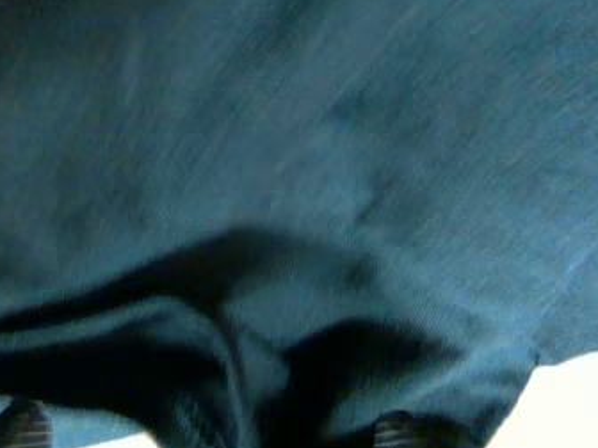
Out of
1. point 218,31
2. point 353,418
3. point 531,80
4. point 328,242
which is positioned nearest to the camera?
point 218,31

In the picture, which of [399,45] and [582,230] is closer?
[399,45]

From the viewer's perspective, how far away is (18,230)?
0.09 metres

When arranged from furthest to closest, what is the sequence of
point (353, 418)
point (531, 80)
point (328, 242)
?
point (353, 418) > point (328, 242) > point (531, 80)

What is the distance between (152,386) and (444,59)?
0.09 m

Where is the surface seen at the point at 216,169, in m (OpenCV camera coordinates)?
(-0.014, -0.009, 0.096)

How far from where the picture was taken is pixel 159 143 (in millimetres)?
87

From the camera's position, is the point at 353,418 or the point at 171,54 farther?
the point at 353,418

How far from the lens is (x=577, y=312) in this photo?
0.18 m

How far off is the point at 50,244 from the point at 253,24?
0.05 m

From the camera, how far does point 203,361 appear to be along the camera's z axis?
0.12 m

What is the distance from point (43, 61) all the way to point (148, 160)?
22mm

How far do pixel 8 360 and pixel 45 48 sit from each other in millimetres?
64

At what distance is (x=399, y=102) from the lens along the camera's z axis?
99 millimetres

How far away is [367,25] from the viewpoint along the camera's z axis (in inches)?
3.39

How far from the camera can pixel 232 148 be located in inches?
3.70

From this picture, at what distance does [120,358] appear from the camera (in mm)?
116

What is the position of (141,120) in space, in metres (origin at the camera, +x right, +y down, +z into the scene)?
(-0.023, -0.015, 0.083)

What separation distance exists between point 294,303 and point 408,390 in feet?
0.11

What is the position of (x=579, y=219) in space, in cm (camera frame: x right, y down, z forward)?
(5.1, -0.1, 11.4)

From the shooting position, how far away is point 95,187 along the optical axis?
0.09m

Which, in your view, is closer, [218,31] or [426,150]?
[218,31]

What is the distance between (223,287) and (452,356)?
0.178 feet
